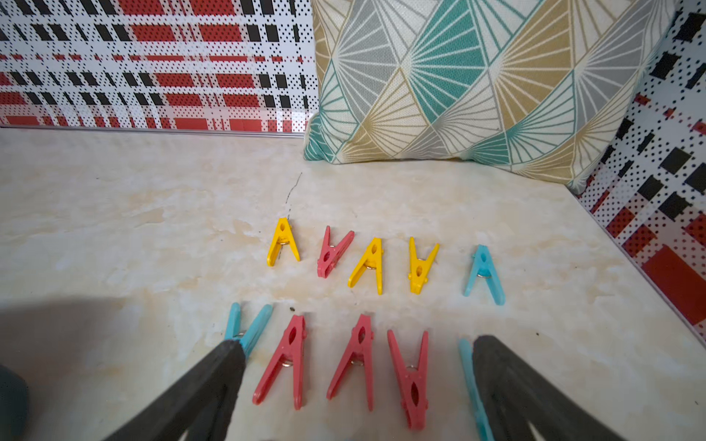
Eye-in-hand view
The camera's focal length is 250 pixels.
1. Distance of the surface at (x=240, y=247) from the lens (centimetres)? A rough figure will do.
Approximately 26 centimetres
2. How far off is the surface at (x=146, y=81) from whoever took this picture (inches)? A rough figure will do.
Approximately 18 inches
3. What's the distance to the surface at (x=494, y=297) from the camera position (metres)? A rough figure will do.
Approximately 0.21 metres
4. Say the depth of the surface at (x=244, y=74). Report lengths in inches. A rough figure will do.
Approximately 17 inches
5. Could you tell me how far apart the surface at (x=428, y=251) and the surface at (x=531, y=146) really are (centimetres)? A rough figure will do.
Approximately 19 centimetres
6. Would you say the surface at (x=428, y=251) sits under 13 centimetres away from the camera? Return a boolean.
False
